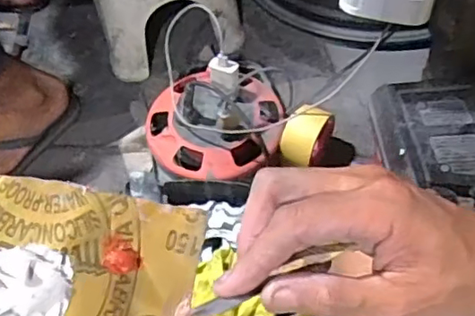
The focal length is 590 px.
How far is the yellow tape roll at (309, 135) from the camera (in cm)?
87.0
